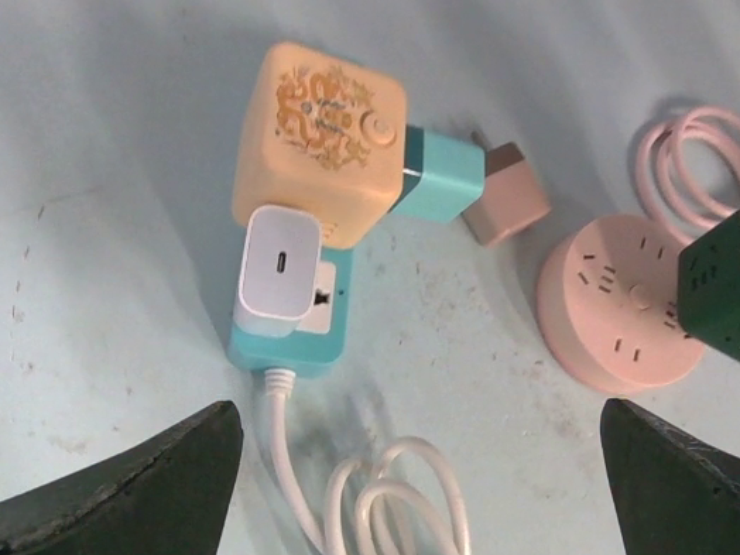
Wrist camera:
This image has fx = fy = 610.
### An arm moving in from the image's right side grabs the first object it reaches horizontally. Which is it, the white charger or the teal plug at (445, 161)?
The teal plug

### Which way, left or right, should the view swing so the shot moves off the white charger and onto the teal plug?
Right

